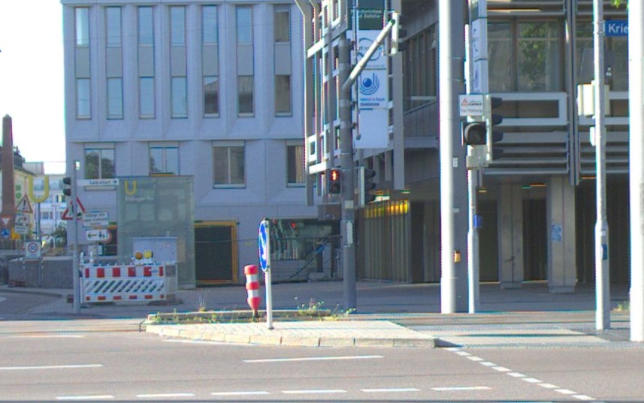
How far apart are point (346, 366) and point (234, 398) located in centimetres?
387

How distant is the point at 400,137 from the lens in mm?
66940

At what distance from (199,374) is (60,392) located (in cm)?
223

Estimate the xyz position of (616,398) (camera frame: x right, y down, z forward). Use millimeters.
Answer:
(2512, 1670, 21902)

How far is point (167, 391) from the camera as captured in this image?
2299 centimetres

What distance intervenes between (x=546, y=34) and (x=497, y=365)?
47.1 meters

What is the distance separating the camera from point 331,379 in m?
24.5

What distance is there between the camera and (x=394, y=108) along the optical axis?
220ft

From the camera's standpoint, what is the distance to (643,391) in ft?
74.7

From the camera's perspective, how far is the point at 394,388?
23.4 meters

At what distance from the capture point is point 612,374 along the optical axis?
80.4ft

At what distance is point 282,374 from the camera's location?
977 inches

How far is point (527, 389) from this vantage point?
2312 centimetres

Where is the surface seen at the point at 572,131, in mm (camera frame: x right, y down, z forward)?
(6373, -1760, 65709)

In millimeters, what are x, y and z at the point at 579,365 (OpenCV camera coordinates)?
(2578, 1634, 25728)
